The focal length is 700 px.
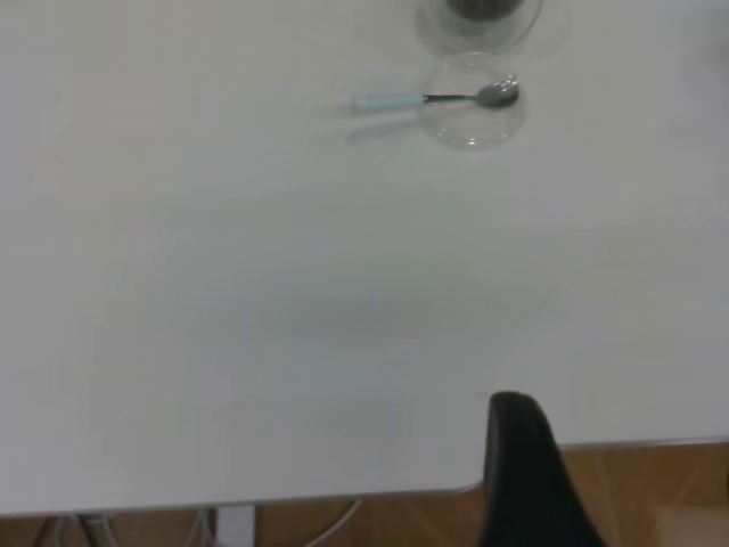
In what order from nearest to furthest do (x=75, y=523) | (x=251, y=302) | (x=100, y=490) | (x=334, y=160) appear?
(x=100, y=490) < (x=251, y=302) < (x=334, y=160) < (x=75, y=523)

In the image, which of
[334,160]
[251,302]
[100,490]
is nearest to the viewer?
[100,490]

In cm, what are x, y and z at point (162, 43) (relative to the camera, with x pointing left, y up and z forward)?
(17.9, 20.3, 60.0)

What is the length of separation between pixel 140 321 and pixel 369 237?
0.175 meters

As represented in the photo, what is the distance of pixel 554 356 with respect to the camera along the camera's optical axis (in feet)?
1.590

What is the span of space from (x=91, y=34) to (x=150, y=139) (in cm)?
12.6

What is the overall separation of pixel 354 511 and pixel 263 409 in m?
0.802

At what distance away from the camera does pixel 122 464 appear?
0.452 m

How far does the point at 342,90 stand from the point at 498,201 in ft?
0.531

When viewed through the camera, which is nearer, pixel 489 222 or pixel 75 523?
pixel 489 222

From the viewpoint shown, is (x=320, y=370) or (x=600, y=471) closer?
(x=320, y=370)

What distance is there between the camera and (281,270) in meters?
0.511

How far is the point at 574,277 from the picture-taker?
51.0 centimetres

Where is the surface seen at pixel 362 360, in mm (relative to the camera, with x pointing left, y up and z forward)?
(7, -55, 482)

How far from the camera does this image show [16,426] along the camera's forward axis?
462 millimetres

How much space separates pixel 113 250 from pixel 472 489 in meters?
0.306

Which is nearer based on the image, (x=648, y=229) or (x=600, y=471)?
(x=648, y=229)

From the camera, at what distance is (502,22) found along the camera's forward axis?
564mm

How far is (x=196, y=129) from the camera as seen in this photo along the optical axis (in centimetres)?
56.3

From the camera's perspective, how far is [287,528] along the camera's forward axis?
1193 mm

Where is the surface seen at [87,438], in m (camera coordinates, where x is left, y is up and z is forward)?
(0.186, -0.102, 0.459)

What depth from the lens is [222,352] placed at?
48.4 centimetres

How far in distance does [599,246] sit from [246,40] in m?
0.341
